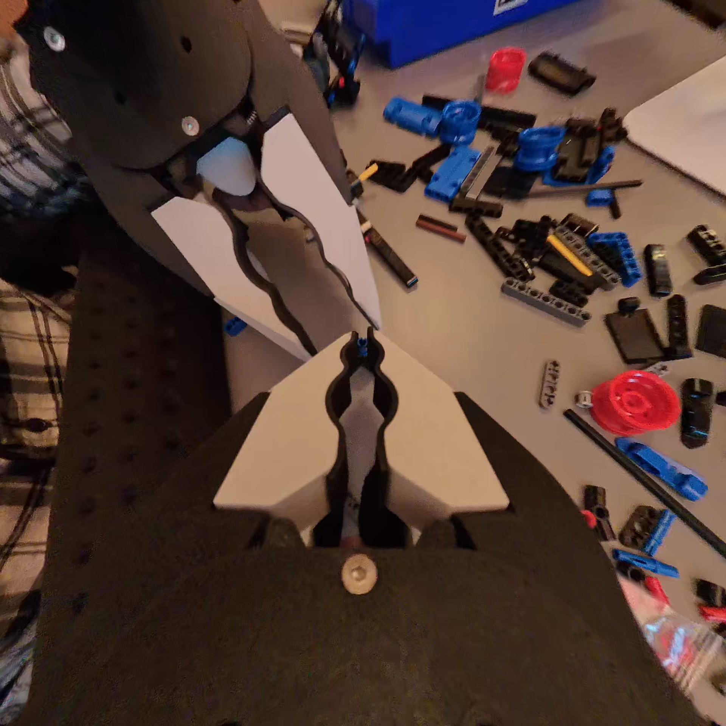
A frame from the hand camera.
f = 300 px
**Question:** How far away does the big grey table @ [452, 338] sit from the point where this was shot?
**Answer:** Somewhere near 8 in.

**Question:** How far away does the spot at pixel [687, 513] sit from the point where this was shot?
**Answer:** Somewhere near 6 in.

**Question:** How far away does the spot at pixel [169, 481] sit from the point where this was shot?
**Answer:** Somewhere near 3 in.

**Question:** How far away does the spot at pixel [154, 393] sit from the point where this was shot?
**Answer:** Somewhere near 7 in.

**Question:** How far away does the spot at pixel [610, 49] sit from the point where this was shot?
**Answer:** Somewhere near 12 in.

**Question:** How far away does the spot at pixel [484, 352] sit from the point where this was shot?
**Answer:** Somewhere near 8 in.

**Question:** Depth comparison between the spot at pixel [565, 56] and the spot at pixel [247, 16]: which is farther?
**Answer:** The spot at pixel [565, 56] is the farther one.

